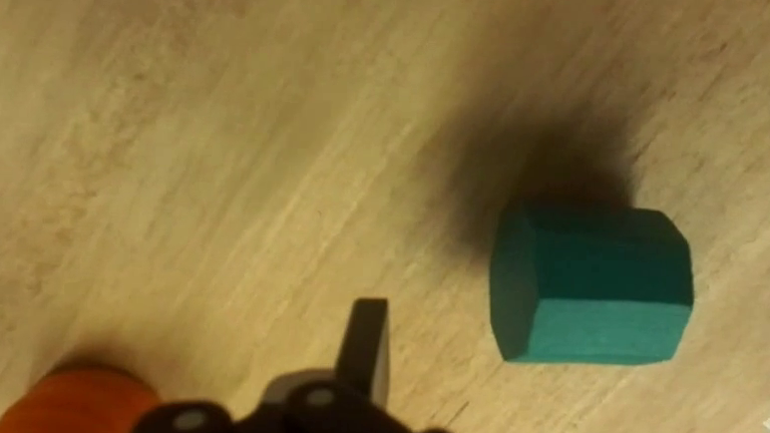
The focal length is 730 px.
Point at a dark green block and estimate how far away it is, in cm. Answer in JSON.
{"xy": [602, 316], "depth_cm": 16.3}
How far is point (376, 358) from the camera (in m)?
0.131
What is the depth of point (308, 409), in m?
0.112
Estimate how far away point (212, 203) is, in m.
0.175
